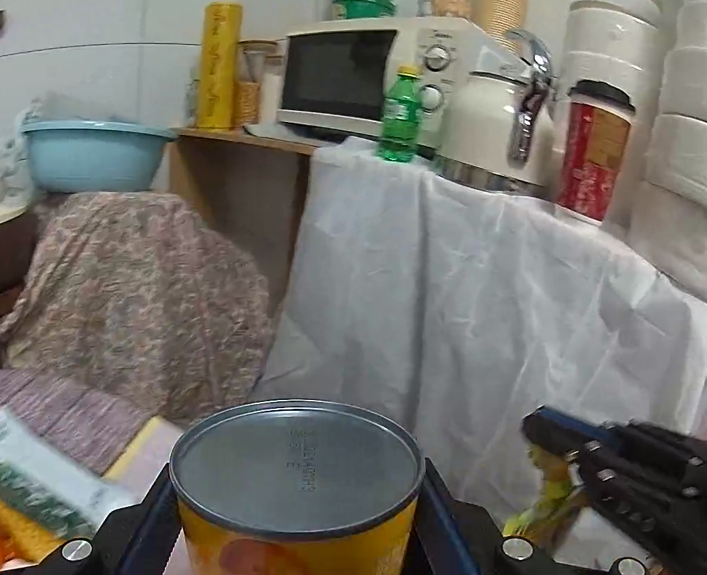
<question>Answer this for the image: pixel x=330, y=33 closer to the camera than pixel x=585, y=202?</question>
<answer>no</answer>
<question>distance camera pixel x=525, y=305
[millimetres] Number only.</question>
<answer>482</answer>
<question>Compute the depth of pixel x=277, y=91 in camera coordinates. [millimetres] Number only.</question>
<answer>902</answer>
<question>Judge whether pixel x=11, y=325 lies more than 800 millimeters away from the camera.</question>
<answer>no</answer>
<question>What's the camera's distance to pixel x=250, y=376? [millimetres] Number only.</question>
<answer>1012</answer>
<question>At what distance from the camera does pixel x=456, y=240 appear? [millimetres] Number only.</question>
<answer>548</answer>
